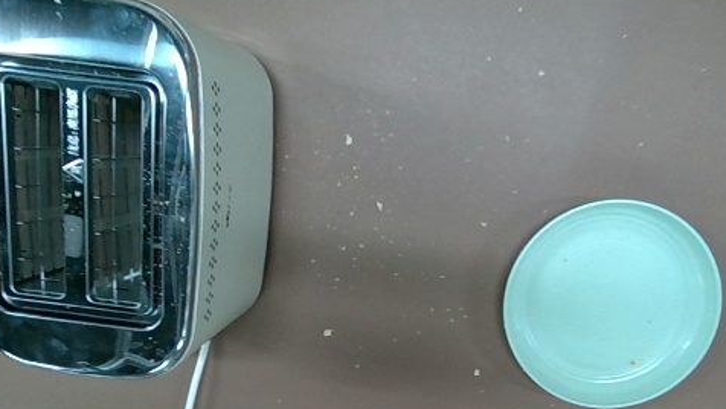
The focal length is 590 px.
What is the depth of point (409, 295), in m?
0.57
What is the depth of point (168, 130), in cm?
36.4
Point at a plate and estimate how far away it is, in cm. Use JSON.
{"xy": [613, 293], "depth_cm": 55.6}
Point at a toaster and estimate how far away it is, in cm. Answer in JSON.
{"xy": [115, 122], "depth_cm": 38.8}
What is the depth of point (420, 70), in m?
0.52
